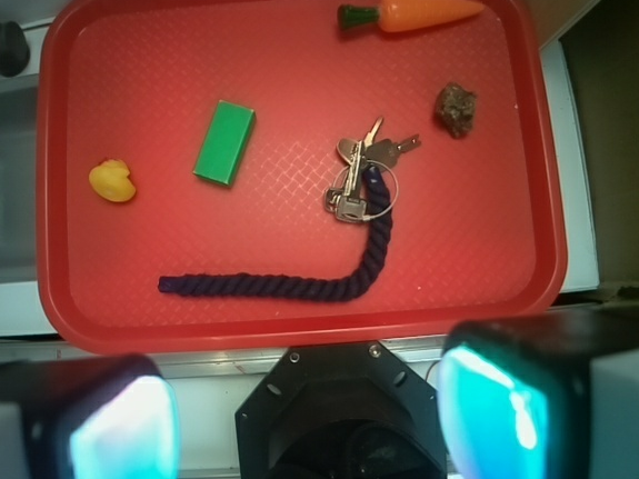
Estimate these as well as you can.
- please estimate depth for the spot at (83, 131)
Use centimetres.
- About 28.7 cm
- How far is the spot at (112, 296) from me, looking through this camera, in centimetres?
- About 27.6 cm
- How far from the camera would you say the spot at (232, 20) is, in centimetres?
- About 30.1 cm
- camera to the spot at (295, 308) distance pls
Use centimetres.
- About 27.8 cm
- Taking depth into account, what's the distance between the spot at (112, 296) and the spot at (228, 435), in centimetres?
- About 14.1 cm
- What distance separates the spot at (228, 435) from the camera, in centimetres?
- About 27.6 cm
